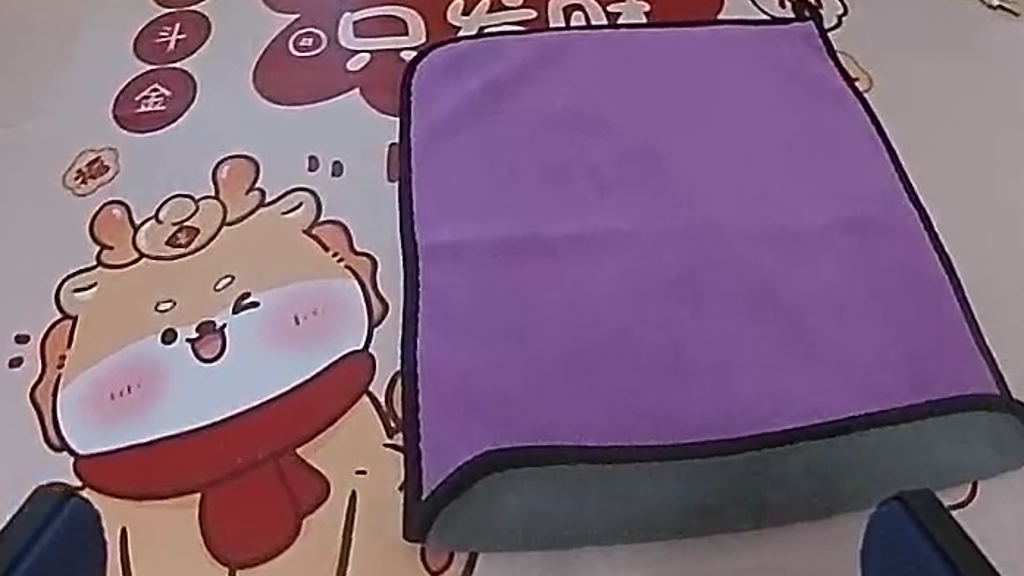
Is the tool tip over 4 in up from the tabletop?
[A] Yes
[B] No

A

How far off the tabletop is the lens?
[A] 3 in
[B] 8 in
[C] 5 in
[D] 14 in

D

